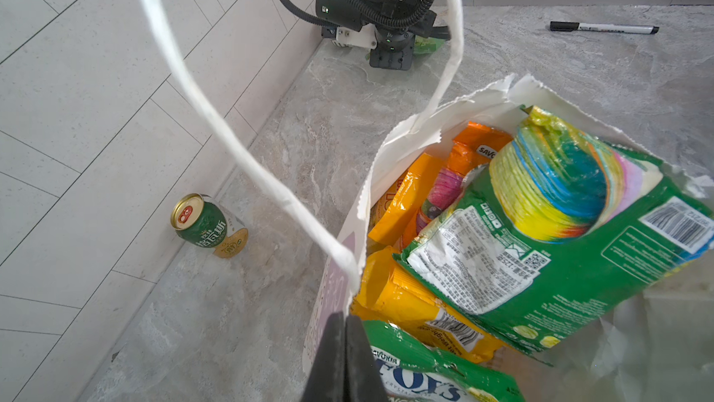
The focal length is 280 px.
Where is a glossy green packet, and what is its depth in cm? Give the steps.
Pixel: (562, 246)
Endpoints: (488, 332), (648, 153)
Apparent size = sqrt((648 - 488)**2 + (332 - 153)**2) = 240 px
Real size ~ 14.7 cm
Distance from the camera = focal length * real size / apparent size = 280 * 14.7 / 240 = 17.1 cm
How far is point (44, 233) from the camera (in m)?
0.383
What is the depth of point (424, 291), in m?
0.210
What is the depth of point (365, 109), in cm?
55.8
